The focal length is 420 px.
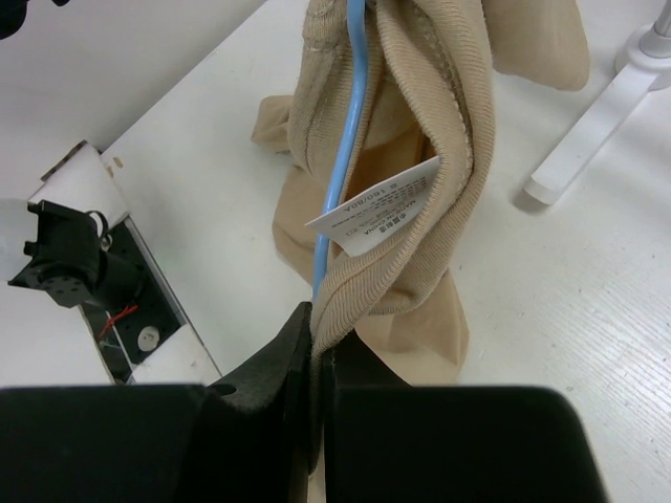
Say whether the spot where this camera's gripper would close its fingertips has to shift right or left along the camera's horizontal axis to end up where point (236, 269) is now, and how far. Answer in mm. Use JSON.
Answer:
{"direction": "left", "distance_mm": 113}

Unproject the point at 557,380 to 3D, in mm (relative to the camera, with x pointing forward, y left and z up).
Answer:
(335, -179, -103)

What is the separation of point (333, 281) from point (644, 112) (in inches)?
16.86

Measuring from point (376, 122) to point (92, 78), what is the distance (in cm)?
65.0

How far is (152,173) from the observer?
23.52 inches

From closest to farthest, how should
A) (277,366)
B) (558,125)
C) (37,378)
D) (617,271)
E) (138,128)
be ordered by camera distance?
(277,366) → (617,271) → (558,125) → (37,378) → (138,128)

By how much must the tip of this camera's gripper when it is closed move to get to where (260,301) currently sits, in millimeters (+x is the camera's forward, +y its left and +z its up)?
(308, 80, -32)

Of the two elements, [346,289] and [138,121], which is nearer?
[346,289]

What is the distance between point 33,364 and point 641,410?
67.7cm

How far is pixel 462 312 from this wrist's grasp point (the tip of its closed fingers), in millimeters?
258

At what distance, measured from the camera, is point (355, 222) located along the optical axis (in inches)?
3.97

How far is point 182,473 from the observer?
3.0 cm

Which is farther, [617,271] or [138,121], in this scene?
[138,121]

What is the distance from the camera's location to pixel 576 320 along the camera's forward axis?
346mm

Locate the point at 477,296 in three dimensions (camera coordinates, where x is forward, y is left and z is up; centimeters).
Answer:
(38.0, -12.9, -3.8)

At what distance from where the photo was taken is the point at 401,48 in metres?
0.090

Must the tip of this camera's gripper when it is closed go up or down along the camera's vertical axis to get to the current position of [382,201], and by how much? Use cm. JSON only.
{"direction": "up", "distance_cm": 3.1}

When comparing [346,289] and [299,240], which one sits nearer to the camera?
[346,289]

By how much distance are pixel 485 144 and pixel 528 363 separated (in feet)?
0.996

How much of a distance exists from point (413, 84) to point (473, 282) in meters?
0.323

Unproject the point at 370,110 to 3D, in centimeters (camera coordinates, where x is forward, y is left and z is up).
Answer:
(10.9, -0.9, 3.8)

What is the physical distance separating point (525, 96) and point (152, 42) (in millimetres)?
531

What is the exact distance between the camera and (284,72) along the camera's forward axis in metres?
0.575

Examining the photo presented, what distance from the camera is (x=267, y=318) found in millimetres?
447

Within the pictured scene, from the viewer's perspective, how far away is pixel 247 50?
0.622 metres

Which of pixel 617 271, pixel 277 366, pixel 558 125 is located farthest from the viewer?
pixel 558 125

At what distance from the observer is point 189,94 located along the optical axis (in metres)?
0.634
